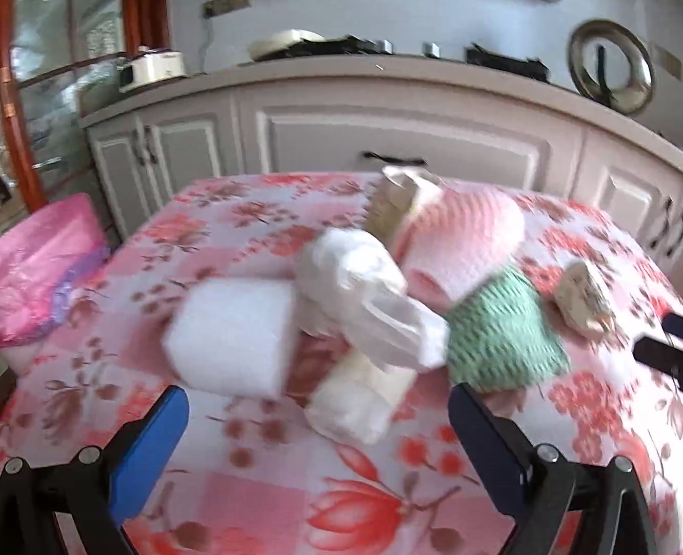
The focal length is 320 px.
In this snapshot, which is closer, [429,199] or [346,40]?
[429,199]

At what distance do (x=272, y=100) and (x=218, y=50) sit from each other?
0.859m

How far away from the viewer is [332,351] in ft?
0.701

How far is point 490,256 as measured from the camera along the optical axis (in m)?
0.210

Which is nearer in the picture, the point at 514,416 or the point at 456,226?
the point at 514,416

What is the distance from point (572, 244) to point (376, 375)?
35.3 cm

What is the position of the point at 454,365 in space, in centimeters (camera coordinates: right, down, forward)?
(6.9, 5.3, 18.0)

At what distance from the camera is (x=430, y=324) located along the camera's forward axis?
0.125m

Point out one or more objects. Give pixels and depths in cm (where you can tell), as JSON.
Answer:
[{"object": "floral cloth", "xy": [361, 516], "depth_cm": 12.7}, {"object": "green foam net", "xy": [499, 337]}, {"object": "pink foam net", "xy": [463, 239]}, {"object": "crumpled paper carton", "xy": [581, 299], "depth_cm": 19.4}, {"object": "cream wad", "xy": [356, 397], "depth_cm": 15.7}, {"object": "pink liner", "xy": [28, 279]}]

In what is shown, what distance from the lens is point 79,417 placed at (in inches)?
6.08

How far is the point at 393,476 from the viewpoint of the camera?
0.144 meters

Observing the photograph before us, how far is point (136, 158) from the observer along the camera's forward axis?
0.828 m

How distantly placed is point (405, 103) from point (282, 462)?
589 millimetres

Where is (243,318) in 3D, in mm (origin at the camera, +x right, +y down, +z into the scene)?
(-54, 23, 169)

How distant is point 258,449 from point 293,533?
0.054 metres

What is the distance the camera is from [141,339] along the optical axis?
21.9 cm

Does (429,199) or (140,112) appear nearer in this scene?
(429,199)

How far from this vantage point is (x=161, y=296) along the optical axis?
0.856 ft
